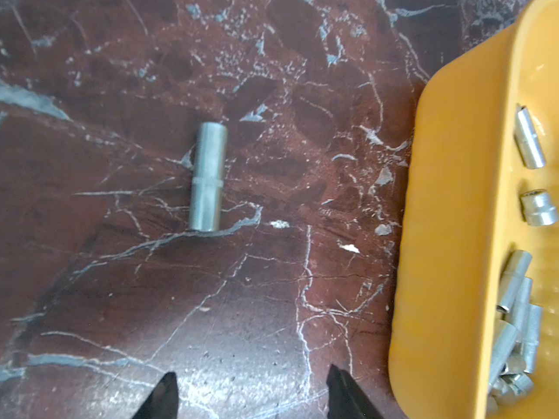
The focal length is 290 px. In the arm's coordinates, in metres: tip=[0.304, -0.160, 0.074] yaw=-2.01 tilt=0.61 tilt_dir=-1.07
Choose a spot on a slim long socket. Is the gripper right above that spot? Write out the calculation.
Slim long socket: pixel (518, 264)
Where the gripper would land: (211, 323)
Gap right in the image ≈ 0.230 m
Gap up in the image ≈ 0.018 m
Image right, in the arm's axes = (cos(yaw), sin(yaw)) = (cos(-2.01), sin(-2.01)) = (-0.425, -0.905)
Image up, in the arm's axes = (-sin(yaw), cos(yaw)) = (0.905, -0.425)
Move = gap right × image right + gap up × image up = 0.230 × (-0.425, -0.905) + 0.018 × (0.905, -0.425) = (-0.081, -0.216) m
Goal = tip + move = (0.304, -0.160) + (-0.081, -0.216) = (0.223, -0.376) m
Distance to move = √((-0.081)² + (-0.216)²) = 0.231 m
Lined up (within 0.02 m)? 0.231 ≥ 0.02, so no
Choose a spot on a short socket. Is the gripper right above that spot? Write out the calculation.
Short socket: pixel (538, 208)
Where the gripper would land: (211, 323)
Gap right in the image ≈ 0.248 m
Gap up in the image ≈ 0.058 m
Image right, in the arm's axes = (cos(yaw), sin(yaw)) = (cos(-2.01), sin(-2.01)) = (-0.425, -0.905)
Image up, in the arm's axes = (-sin(yaw), cos(yaw)) = (0.905, -0.425)
Move = gap right × image right + gap up × image up = 0.248 × (-0.425, -0.905) + 0.058 × (0.905, -0.425) = (-0.053, -0.249) m
Goal = tip + move = (0.304, -0.160) + (-0.053, -0.249) = (0.251, -0.409) m
Distance to move = √((-0.053)² + (-0.249)²) = 0.255 m
Lined up (within 0.02 m)? 0.255 ≥ 0.02, so no
